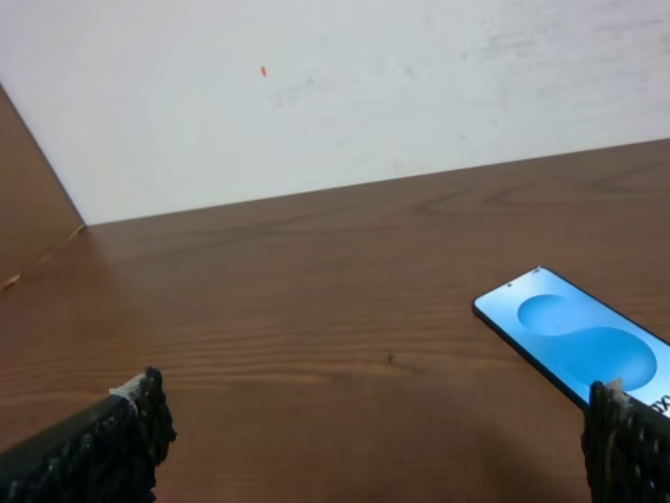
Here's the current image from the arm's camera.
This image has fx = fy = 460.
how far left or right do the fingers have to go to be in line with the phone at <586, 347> 13.6 cm right, more or less.
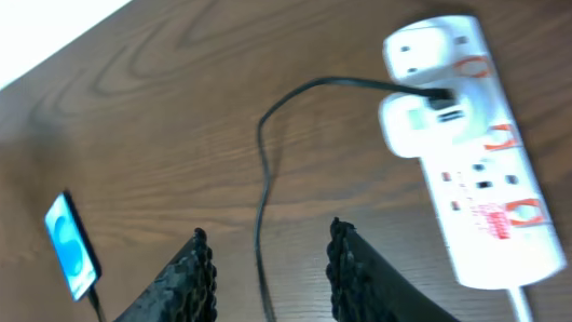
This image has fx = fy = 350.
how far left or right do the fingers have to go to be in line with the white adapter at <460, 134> 13.3 cm right, more or less.
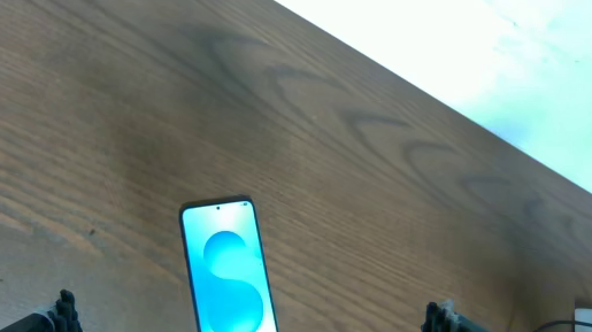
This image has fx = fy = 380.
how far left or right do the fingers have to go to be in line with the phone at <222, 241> 3.1 cm left, more or less.
